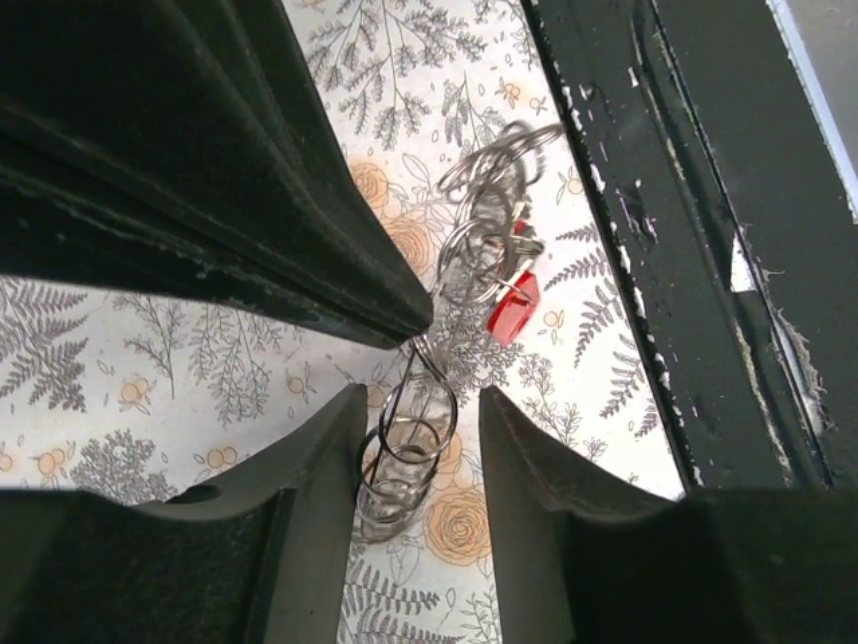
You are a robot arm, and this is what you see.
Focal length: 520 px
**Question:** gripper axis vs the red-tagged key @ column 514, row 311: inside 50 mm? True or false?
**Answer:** false

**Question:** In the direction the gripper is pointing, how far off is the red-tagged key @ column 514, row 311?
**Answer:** 4.0 in

